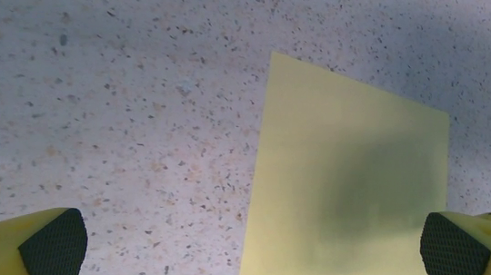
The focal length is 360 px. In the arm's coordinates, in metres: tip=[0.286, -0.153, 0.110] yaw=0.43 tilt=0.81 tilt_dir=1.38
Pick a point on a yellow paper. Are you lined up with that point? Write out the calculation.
Yellow paper: pixel (350, 174)
Where the gripper would land if lowered straight down: (150, 191)
Gap right in the picture ≈ 0.139 m
Gap up in the picture ≈ 0.005 m
Picture right, in the arm's axes = (cos(yaw), sin(yaw)) = (cos(0.43), sin(0.43)) = (0.909, 0.417)
Picture up, in the arm's axes = (-sin(yaw), cos(yaw)) = (-0.417, 0.909)
Move = gap right × picture right + gap up × picture up = 0.139 × (0.909, 0.417) + 0.005 × (-0.417, 0.909) = (0.124, 0.063) m
Target = tip + move = (0.286, -0.153) + (0.124, 0.063) = (0.410, -0.090) m
Length of the move = √(0.124² + 0.063²) = 0.139 m
Lined up (within 0.02 m)? 0.139 ≥ 0.02, so no
